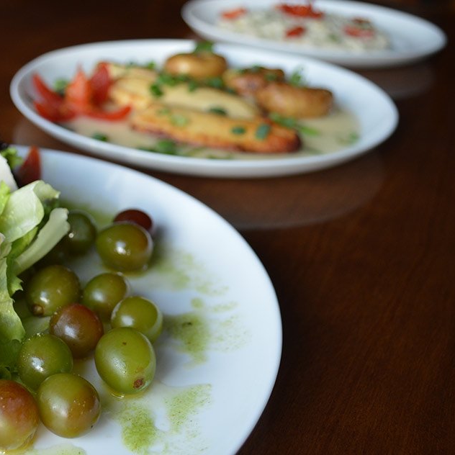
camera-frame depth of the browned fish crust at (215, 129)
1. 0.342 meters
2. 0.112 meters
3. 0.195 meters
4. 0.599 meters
4
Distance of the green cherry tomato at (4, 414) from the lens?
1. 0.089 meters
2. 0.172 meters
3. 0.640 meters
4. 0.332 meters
4
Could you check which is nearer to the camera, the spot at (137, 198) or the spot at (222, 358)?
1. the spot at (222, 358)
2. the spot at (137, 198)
1
